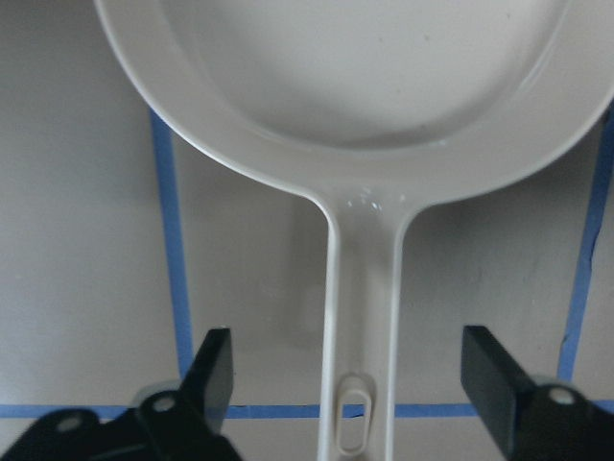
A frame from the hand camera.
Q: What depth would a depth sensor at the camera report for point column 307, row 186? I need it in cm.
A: 19.4 cm
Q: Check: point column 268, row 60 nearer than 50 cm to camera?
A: Yep
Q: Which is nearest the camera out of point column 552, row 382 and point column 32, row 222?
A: Point column 32, row 222
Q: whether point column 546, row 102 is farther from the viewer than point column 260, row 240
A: Nope
